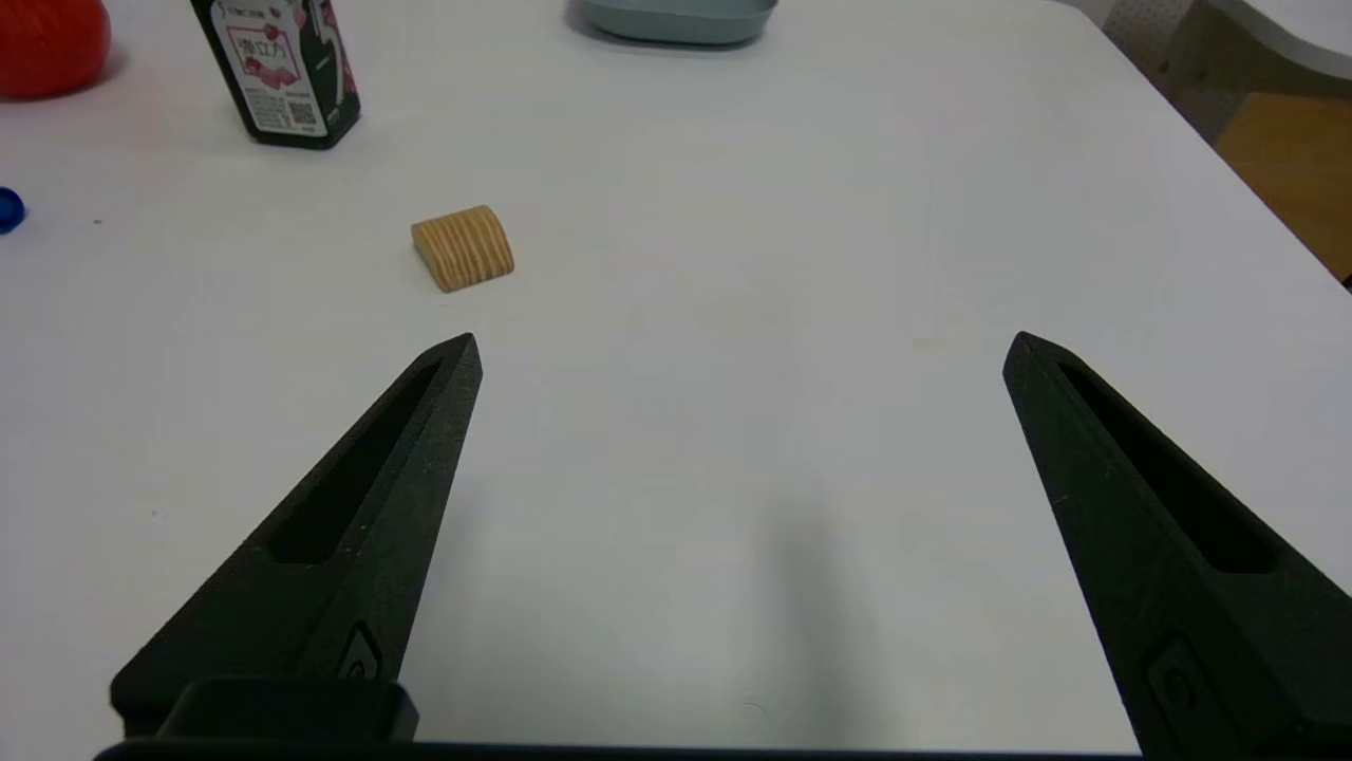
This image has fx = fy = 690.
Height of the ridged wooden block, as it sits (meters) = 0.017
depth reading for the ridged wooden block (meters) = 0.265
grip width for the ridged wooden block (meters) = 0.032
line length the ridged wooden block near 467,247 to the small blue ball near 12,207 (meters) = 0.187
